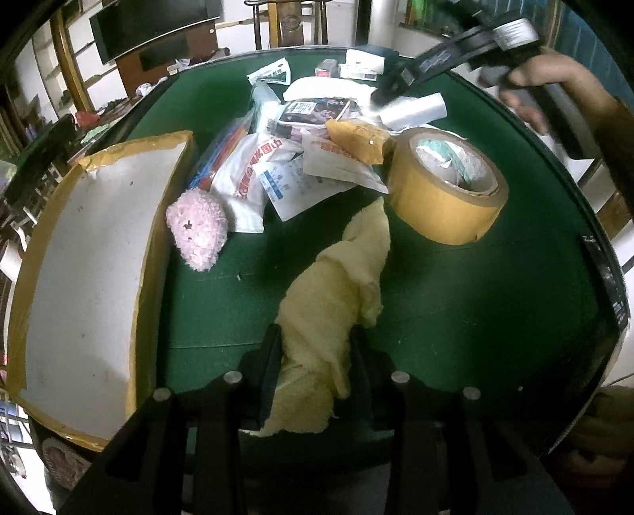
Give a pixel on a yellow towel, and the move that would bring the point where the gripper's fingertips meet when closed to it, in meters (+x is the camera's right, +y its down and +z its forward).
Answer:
(337, 301), offset (0.011, -0.019, -0.017)

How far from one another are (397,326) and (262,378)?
92 mm

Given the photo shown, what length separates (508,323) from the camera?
13.8 centimetres

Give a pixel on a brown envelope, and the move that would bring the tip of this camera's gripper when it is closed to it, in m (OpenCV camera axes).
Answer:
(358, 140), offset (0.038, -0.141, 0.053)

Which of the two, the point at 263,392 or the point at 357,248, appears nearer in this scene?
the point at 263,392

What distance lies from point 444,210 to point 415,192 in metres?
0.03

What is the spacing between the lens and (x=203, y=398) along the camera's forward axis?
6.3 centimetres

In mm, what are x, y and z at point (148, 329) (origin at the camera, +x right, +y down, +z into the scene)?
(-101, 38, 121)

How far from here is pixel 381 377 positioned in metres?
0.08

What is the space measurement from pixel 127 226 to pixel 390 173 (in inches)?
9.21

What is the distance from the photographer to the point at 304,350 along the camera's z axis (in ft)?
0.35

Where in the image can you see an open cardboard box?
[91,277]

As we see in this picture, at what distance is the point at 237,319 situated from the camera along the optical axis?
0.460ft

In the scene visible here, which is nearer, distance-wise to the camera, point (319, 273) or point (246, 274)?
point (319, 273)

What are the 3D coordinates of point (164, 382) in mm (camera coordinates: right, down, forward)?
(-94, 72, 119)

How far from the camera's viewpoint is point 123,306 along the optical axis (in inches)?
5.34

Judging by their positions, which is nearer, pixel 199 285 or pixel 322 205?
pixel 199 285

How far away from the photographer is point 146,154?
0.19 meters

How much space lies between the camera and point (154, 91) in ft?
1.20

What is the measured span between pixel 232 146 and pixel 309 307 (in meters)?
0.15
